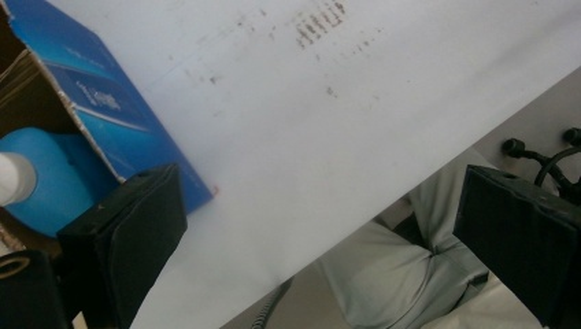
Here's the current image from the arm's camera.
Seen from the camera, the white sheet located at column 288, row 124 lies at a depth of 37 cm.
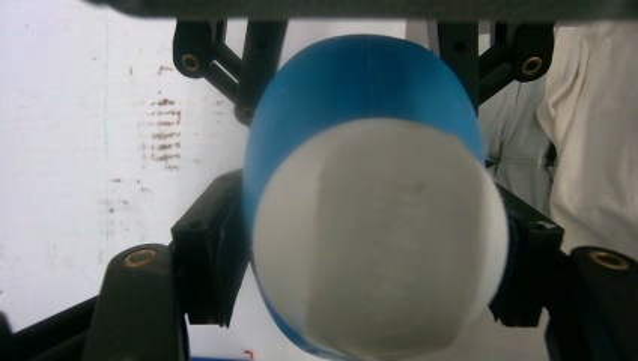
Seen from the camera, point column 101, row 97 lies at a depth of 33 cm.
